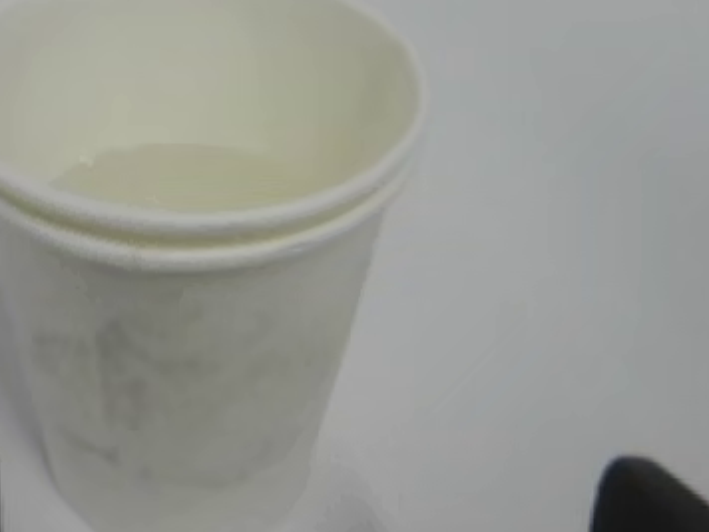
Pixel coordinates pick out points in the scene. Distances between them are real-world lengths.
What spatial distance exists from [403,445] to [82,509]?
0.06m

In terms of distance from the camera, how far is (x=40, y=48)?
156 mm

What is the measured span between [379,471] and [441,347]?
0.04 meters

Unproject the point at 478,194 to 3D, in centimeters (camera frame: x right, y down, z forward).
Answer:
(3.4, -1.9, 26.7)

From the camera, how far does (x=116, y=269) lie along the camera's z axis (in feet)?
0.38

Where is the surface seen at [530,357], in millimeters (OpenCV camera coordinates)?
(39, 20, 221)

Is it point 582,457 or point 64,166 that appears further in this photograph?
point 582,457

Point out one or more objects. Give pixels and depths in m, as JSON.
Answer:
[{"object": "cup", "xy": [184, 273], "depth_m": 0.116}]

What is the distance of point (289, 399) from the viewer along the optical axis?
14.9cm

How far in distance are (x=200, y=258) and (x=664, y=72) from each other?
10.19 inches

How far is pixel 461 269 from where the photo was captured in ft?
0.79

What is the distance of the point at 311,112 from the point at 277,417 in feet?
0.18

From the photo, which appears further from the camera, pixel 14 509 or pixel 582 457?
pixel 582 457

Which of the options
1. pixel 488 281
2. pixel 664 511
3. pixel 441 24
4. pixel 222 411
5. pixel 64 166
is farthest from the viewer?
pixel 441 24

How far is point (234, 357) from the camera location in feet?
0.43

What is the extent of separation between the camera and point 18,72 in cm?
15.2

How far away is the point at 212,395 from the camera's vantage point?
0.14 metres

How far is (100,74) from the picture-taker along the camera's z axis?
0.17 meters
